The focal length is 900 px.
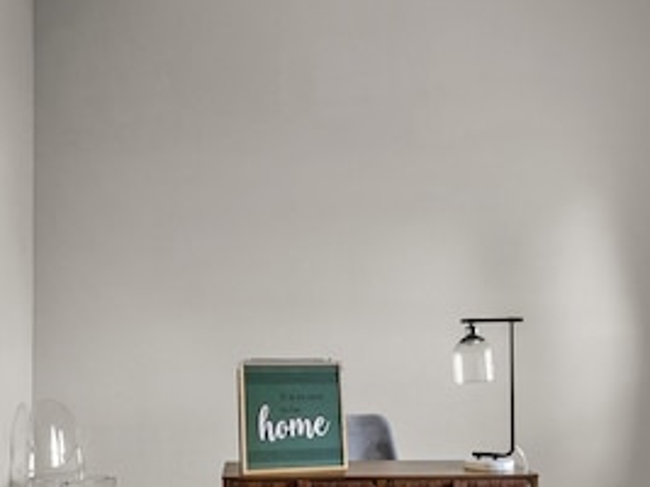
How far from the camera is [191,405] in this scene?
541cm

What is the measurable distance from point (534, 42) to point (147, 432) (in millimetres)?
3358

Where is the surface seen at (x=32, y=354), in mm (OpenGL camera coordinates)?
(-1792, -681, -5381)

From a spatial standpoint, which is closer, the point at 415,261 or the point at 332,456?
the point at 332,456

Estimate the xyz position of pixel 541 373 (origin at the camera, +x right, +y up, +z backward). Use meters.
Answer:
(1.32, -0.81, -5.54)

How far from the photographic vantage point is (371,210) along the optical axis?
18.4 feet

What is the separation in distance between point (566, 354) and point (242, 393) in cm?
316

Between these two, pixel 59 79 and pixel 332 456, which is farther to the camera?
pixel 59 79

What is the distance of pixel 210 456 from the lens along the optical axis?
537 cm

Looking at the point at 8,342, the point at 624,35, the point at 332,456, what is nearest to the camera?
the point at 332,456

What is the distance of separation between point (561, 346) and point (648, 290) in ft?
2.09

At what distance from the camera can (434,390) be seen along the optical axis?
5504 mm

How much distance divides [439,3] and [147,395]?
2.99 meters

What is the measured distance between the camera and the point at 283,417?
3.00 meters

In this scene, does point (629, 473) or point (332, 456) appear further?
point (629, 473)

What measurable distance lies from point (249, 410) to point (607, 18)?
3949mm

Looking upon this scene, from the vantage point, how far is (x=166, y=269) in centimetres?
550

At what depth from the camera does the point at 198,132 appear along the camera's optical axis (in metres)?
5.61

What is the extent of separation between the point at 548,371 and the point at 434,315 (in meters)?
0.78

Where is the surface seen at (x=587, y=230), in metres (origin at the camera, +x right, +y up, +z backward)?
(1.60, 0.06, -5.66)

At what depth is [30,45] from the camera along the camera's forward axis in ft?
18.2

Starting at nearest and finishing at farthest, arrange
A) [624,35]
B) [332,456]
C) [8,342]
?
[332,456] < [8,342] < [624,35]

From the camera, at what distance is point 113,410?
17.7 ft
